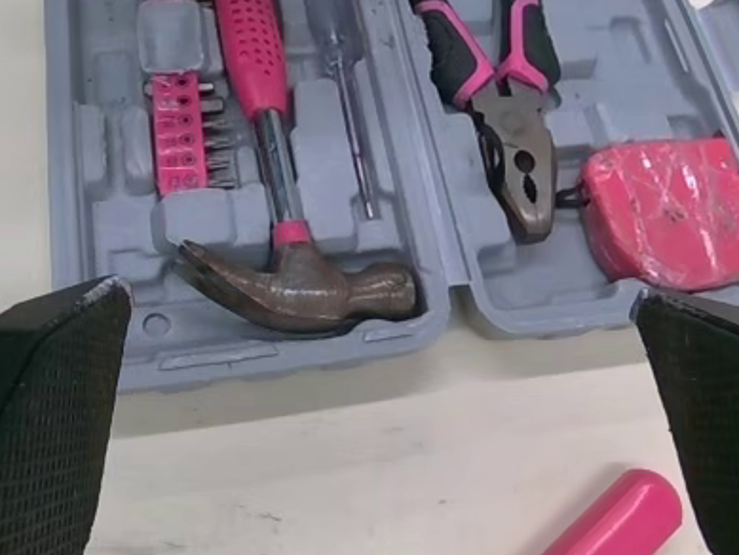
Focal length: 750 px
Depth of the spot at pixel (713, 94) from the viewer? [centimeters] around 28.7 cm
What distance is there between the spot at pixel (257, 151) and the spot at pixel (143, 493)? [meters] around 0.117 m
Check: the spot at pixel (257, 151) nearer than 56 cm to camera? yes
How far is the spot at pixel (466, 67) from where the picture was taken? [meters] around 0.272 m
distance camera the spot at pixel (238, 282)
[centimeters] around 22.9 cm
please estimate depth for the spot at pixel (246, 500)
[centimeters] around 22.7 cm
